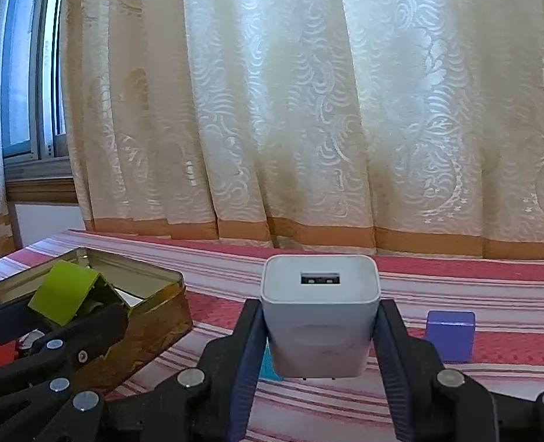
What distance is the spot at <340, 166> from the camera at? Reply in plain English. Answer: The z-distance from the camera to the spot at <340, 166> is 46.3 centimetres.
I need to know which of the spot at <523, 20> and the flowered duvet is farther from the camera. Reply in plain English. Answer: I can't spot any flowered duvet.
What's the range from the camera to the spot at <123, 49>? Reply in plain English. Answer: The spot at <123, 49> is at a depth of 52.8 centimetres.
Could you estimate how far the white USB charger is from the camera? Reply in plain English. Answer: The camera sees the white USB charger at a depth of 10.6 centimetres.
